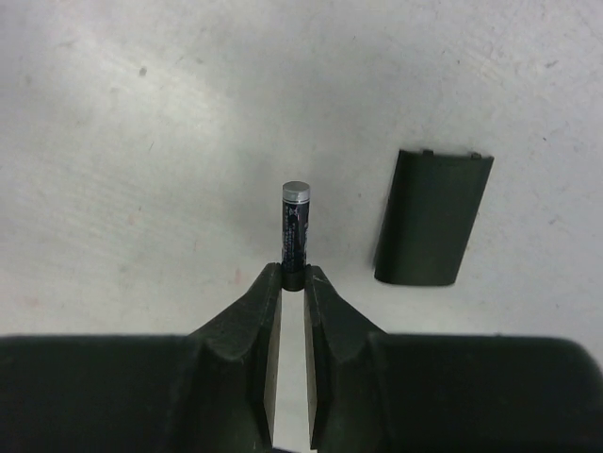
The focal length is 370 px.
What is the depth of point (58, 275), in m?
0.169
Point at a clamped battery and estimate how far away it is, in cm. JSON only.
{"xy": [294, 225], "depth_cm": 12.8}
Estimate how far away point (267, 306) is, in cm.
9.8
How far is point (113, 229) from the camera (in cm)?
15.9
